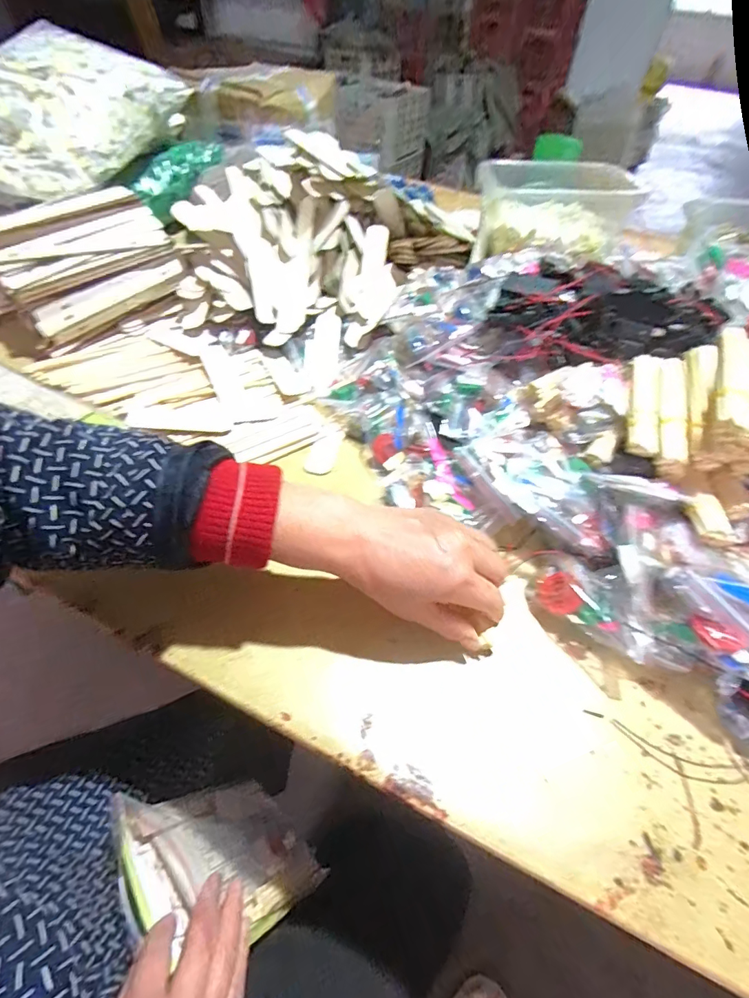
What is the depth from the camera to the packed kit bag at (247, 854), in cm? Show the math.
Edge pixels: (119, 873), (326, 873)
Physical size parallel to the image plane ≈ 19.3 cm
Apparent size = 326 − 119 = 207 px
Focal length ≈ 450 px
Distance from the camera = focal length × physical size ÷ apparent size = 450 × 19.3 ÷ 207 = 42.0 cm
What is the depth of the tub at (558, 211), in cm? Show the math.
Edge pixels: (480, 198), (645, 198)
Physical size parallel to the image plane ≈ 27.0 cm
Apparent size = 645 − 480 = 165 px
Distance from the camera = focal length × physical size ÷ apparent size = 450 × 27.0 ÷ 165 = 73.6 cm
